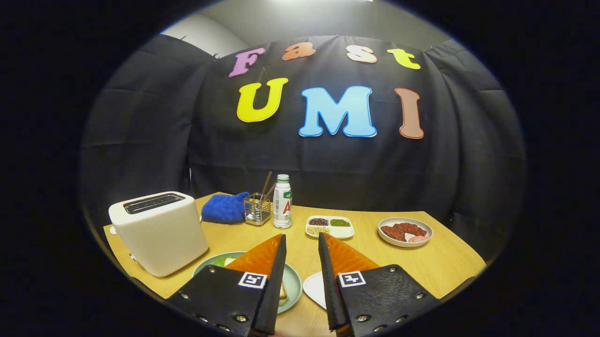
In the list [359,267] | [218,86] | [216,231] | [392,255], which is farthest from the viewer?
[218,86]

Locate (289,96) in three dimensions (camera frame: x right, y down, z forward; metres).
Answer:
(-0.080, -0.460, 0.692)

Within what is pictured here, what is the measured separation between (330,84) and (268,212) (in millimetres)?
731

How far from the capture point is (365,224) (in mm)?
509

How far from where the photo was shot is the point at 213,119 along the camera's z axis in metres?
0.81

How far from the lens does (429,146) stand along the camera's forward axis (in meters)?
0.56

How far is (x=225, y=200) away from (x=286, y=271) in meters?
0.37

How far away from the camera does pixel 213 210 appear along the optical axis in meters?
0.44

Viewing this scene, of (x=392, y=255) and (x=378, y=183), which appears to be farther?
(x=378, y=183)

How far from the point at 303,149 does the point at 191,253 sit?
630mm

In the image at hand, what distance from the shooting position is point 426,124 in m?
0.55

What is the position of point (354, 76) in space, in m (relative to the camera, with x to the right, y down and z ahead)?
(0.252, -0.580, 0.605)

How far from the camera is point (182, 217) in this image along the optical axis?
0.716 ft

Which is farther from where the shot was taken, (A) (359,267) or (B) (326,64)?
(B) (326,64)

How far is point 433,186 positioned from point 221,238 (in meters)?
0.94

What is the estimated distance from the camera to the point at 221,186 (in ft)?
2.74

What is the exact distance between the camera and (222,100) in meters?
0.79

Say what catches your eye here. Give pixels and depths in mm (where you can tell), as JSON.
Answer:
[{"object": "toaster", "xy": [159, 231]}, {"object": "white tray", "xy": [313, 288], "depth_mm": 207}, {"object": "greens", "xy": [219, 260], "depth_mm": 238}, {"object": "green plate", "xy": [293, 285], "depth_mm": 209}]
